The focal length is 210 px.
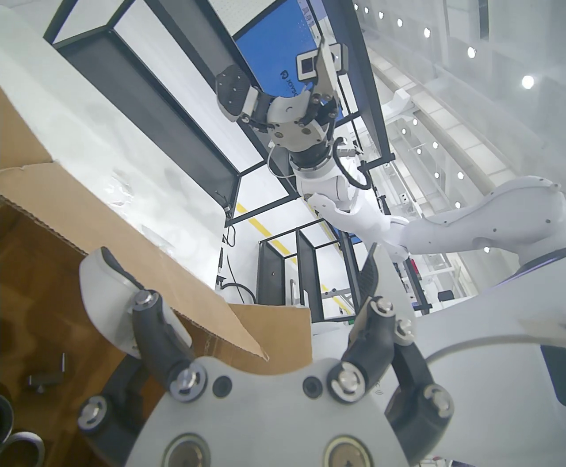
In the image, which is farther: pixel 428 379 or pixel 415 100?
pixel 415 100

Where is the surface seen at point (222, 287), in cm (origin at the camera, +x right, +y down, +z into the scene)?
(-30.7, 31.9, 135.6)

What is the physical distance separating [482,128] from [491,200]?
5296 mm

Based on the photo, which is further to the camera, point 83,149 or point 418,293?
point 418,293

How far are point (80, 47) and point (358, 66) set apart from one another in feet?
2.743

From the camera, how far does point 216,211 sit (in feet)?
2.046

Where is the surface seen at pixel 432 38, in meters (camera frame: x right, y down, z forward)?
(3.247, -3.996, 3.806)

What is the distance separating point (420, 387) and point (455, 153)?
581.3 cm

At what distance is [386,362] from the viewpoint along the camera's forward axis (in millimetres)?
63

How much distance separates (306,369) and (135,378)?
62 millimetres

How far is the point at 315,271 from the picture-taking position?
1762 mm

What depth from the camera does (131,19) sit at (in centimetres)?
143.0

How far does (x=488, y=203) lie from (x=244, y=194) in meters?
1.817

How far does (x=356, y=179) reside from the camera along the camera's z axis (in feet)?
1.230

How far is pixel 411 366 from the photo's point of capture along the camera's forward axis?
7.0cm

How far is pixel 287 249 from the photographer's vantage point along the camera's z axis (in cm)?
233.3

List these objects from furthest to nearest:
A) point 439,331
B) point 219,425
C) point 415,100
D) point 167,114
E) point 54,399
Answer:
point 415,100, point 167,114, point 439,331, point 54,399, point 219,425

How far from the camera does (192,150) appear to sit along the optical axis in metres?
0.932

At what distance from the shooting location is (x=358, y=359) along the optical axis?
63 millimetres

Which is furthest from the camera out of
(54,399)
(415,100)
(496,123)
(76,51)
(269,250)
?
(415,100)

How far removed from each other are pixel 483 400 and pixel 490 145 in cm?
549.1

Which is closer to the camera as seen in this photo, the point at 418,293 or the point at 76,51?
the point at 76,51

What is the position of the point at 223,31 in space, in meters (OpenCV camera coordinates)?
(-0.159, -0.698, 0.676)
